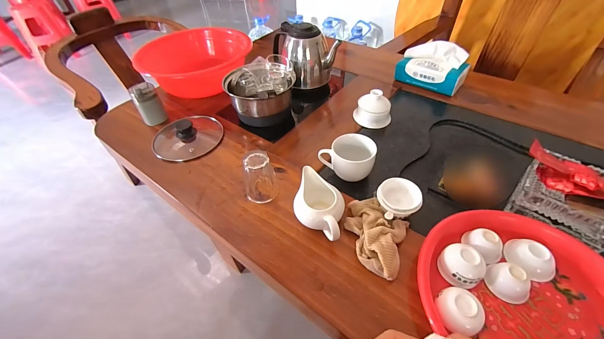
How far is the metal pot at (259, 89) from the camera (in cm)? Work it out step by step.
Edges: (222, 81), (295, 81)
True size ~ 17.3 cm
Size in pixels = 295 - 222 = 73 px
Focal length ~ 270 px
Distance from the camera = focal length * true size / size in pixels = 270 * 17.3 / 73 = 64.0 cm
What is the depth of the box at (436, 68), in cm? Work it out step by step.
Edges: (397, 62), (463, 82)
True size ~ 17.9 cm
Size in pixels = sqrt((463 - 397)**2 + (82 - 62)**2) = 69 px
Distance from the camera = focal length * true size / size in pixels = 270 * 17.9 / 69 = 70.0 cm
